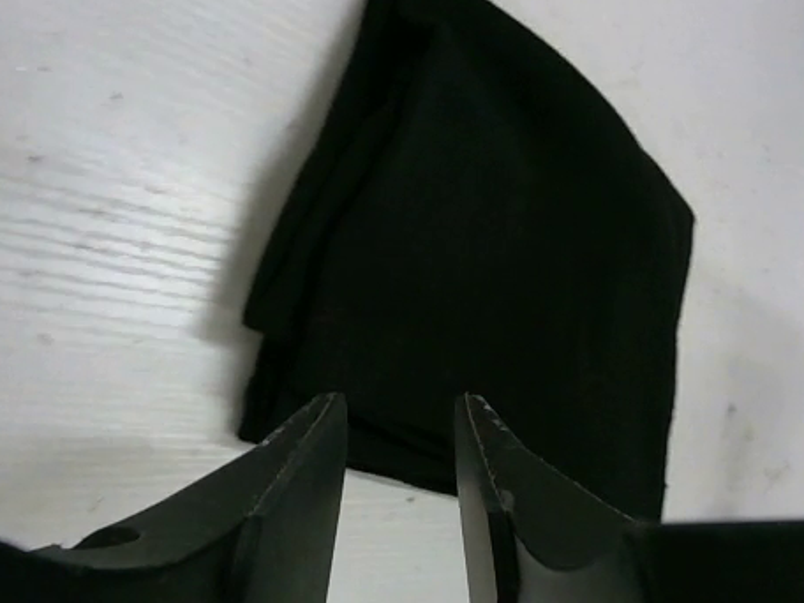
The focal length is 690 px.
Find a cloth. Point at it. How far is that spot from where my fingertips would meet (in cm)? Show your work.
Where the fingertips would meet: pixel (397, 411), depth ≈ 14.9 cm
Cloth: pixel (480, 237), depth ≈ 27.3 cm
Ahead = object depth − fingertip depth = 27.3 − 14.9 = 12.4 cm
Right of the fingertips ≈ 2.9 cm
Down from the fingertips ≈ -5.5 cm
Straight-line distance = √(ahead² + right² + down²) = √(12.4² + 2.9² + (-5.5)²) = 13.9 cm
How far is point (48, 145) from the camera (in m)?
0.176
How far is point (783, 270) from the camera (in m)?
0.492
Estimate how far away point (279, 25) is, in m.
0.222
